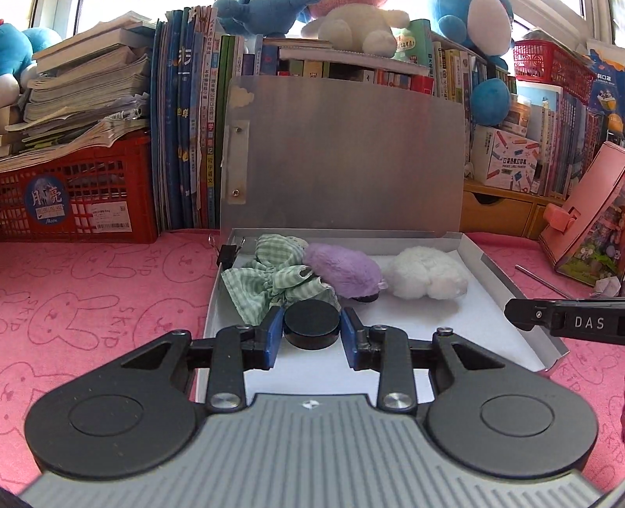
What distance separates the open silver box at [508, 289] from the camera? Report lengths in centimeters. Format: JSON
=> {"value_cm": 26.7}
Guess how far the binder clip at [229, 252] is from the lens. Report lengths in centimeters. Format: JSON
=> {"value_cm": 27.3}
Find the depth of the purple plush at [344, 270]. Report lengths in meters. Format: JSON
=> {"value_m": 0.224}
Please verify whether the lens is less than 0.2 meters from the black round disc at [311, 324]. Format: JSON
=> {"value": true}
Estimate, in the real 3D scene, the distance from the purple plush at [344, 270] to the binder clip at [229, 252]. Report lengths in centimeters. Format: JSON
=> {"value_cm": 11.6}
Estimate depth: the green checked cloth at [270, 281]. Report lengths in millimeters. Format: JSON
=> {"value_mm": 231}
